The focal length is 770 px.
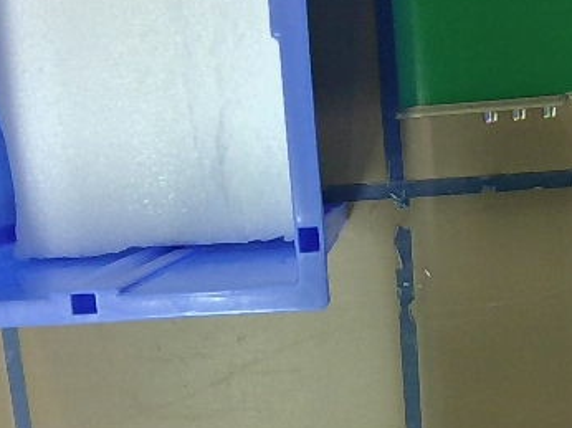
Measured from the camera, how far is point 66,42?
0.432 m

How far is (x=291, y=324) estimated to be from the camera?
0.462 m

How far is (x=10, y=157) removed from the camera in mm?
440

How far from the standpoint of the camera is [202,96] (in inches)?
16.71

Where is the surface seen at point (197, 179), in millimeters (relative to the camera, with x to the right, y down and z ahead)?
(-47, -18, 428)

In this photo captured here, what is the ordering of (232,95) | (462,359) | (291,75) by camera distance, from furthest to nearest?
1. (462,359)
2. (232,95)
3. (291,75)

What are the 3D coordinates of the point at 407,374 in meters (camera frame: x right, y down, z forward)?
(0.073, 0.097, 0.455)

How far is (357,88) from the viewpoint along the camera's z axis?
0.444 meters

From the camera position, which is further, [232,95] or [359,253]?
[359,253]

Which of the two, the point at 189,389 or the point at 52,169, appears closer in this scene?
the point at 52,169

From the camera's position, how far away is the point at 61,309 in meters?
0.332

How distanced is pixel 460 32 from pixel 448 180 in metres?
0.104

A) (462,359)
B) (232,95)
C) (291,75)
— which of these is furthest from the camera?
(462,359)

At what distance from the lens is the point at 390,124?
443 mm

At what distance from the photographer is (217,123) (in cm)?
42.4

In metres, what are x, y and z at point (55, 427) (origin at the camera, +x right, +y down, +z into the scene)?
(-0.143, 0.133, 0.489)

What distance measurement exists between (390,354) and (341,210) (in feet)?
0.307

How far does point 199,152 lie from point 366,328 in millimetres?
141

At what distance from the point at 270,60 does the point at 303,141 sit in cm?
11.7

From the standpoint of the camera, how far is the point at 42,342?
0.485 m

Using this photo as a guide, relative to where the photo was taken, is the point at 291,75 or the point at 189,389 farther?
the point at 189,389

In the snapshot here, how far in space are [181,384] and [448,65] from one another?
25.1cm

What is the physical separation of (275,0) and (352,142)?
5.95 inches
